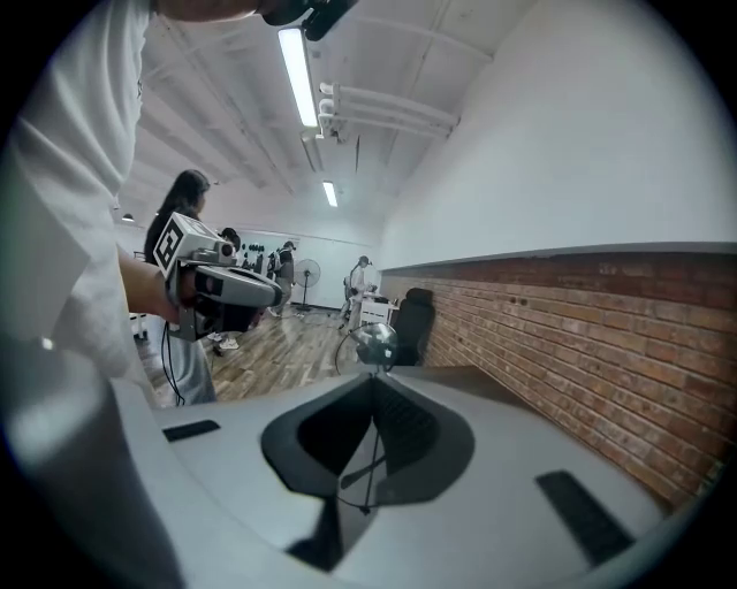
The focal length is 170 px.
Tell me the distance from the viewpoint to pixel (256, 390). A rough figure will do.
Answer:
1.3 m.
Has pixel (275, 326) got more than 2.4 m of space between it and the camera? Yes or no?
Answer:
Yes.
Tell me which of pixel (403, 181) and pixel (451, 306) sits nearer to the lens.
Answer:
Pixel (451, 306).
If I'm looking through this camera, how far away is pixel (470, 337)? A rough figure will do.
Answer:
1.1 m.
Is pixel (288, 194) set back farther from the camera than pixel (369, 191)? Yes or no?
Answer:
Yes.
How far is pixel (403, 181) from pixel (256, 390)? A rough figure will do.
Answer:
3.9 m.
